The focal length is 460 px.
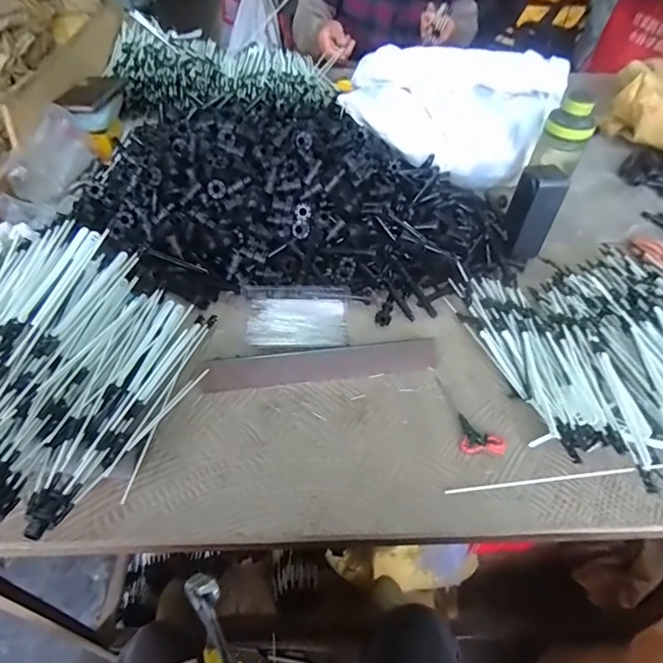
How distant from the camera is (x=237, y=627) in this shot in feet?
3.163

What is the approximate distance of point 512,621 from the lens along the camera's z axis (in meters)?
1.042

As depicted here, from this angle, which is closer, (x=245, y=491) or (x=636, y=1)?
(x=245, y=491)

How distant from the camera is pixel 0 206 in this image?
2.098 ft

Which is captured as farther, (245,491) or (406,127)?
(406,127)

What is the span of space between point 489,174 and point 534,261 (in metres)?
0.197

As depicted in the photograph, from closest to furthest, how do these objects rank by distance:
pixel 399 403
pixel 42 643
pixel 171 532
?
pixel 171 532, pixel 399 403, pixel 42 643

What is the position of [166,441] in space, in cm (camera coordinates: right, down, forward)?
(-17.7, 11.9, 48.5)

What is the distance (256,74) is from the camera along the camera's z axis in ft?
3.797

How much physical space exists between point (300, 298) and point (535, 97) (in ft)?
1.853

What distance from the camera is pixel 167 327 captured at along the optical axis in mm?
540

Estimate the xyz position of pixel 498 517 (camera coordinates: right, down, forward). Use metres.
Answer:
(0.162, 0.183, 0.444)

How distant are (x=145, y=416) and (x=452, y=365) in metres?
0.362

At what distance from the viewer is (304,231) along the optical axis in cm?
67.7

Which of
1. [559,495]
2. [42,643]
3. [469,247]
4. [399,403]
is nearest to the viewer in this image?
[559,495]

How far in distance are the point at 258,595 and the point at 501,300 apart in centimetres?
81.2

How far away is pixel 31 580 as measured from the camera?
1.097 metres

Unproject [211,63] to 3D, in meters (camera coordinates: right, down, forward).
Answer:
(-0.280, -0.617, 1.117)

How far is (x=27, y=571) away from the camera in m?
1.104

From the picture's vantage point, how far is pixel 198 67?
107.0 centimetres

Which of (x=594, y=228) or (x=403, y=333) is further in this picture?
(x=594, y=228)

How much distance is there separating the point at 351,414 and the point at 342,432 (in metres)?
0.027

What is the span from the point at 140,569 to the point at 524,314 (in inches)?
38.76
